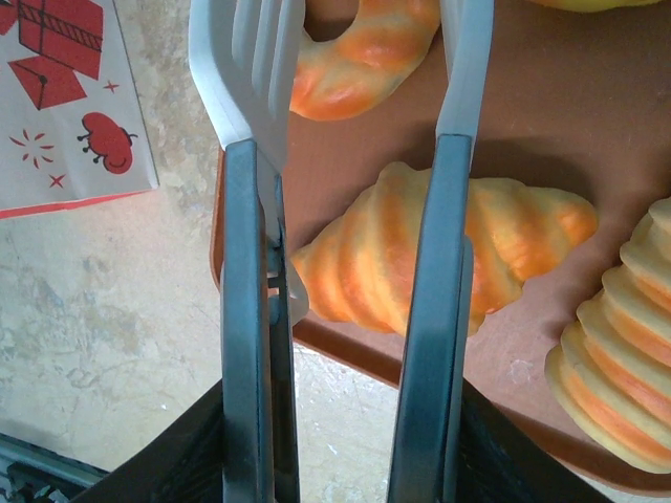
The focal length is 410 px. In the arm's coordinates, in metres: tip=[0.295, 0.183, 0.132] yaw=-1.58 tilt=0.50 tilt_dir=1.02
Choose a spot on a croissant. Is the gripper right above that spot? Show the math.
Croissant: pixel (367, 263)
Where the gripper would land: (341, 389)
Gap right in the picture ≈ -0.022 m, after correcting for the viewing angle (in raw pixels, the point is right of the landing spot)
Gap up in the picture ≈ 0.010 m
Picture right, in the arm's axes = (cos(yaw), sin(yaw)) = (cos(-1.58), sin(-1.58)) = (-0.009, -1.000)
Picture up, in the arm's axes = (-sin(yaw), cos(yaw)) = (1.000, -0.009)
Move = gap right · picture right + gap up · picture up = -0.022 · (-0.009, -1.000) + 0.010 · (1.000, -0.009) = (0.010, 0.022) m
New position = tip + move = (0.295, 0.183) + (0.010, 0.022) = (0.305, 0.205) m
Distance to move = √(0.010² + 0.022²) = 0.024 m
Lined up (within 0.02 m)? 0.024 ≥ 0.02, so no
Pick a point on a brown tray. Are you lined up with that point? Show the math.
Brown tray: pixel (545, 126)
Where the gripper would land: (341, 389)
Gap right in the picture ≈ 0.038 m
Gap up in the picture ≈ 0.063 m
Picture right, in the arm's axes = (cos(yaw), sin(yaw)) = (cos(-1.58), sin(-1.58)) = (-0.009, -1.000)
Picture up, in the arm's axes = (-sin(yaw), cos(yaw)) = (1.000, -0.009)
Move = gap right · picture right + gap up · picture up = 0.038 · (-0.009, -1.000) + 0.063 · (1.000, -0.009) = (0.063, -0.039) m
New position = tip + move = (0.295, 0.183) + (0.063, -0.039) = (0.358, 0.144) m
Distance to move = √(0.063² + (-0.039)²) = 0.074 m
Lined up (within 0.02 m)? 0.074 ≥ 0.02, so no
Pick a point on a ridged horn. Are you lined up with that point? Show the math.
Ridged horn: pixel (619, 347)
Where the gripper would land: (341, 389)
Gap right in the picture ≈ 0.069 m
Gap up in the picture ≈ -0.015 m, after correcting for the viewing angle (in raw pixels, the point is above the landing spot)
Picture right, in the arm's axes = (cos(yaw), sin(yaw)) = (cos(-1.58), sin(-1.58)) = (-0.009, -1.000)
Picture up, in the arm's axes = (-sin(yaw), cos(yaw)) = (1.000, -0.009)
Move = gap right · picture right + gap up · picture up = 0.069 · (-0.009, -1.000) + (-0.015) · (1.000, -0.009) = (-0.016, -0.069) m
New position = tip + move = (0.295, 0.183) + (-0.016, -0.069) = (0.279, 0.114) m
Distance to move = √((-0.016)² + (-0.069)²) = 0.071 m
Lined up (within 0.02 m)? 0.071 ≥ 0.02, so no
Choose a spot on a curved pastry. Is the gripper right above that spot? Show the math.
Curved pastry: pixel (362, 47)
Where the gripper would land: (341, 389)
Gap right in the picture ≈ -0.034 m, after correcting for the viewing angle (in raw pixels, the point is right of the landing spot)
Gap up in the picture ≈ 0.097 m
Picture right, in the arm's axes = (cos(yaw), sin(yaw)) = (cos(-1.58), sin(-1.58)) = (-0.009, -1.000)
Picture up, in the arm's axes = (-sin(yaw), cos(yaw)) = (1.000, -0.009)
Move = gap right · picture right + gap up · picture up = -0.034 · (-0.009, -1.000) + 0.097 · (1.000, -0.009) = (0.097, 0.033) m
New position = tip + move = (0.295, 0.183) + (0.097, 0.033) = (0.392, 0.216) m
Distance to move = √(0.097² + 0.033²) = 0.102 m
Lined up (within 0.02 m)? 0.102 ≥ 0.02, so no
